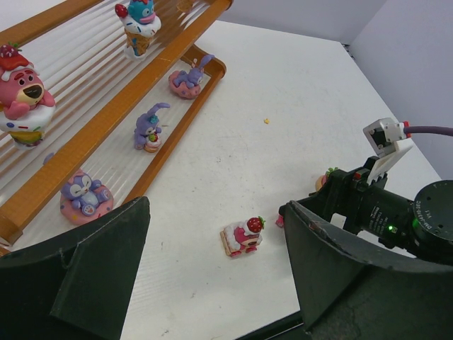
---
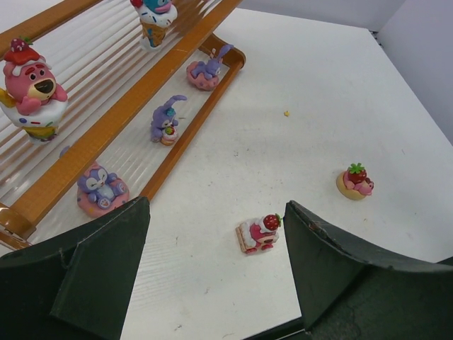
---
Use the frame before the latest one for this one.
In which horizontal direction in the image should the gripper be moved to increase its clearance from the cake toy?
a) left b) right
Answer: b
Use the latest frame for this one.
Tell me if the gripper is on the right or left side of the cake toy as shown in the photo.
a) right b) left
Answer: b
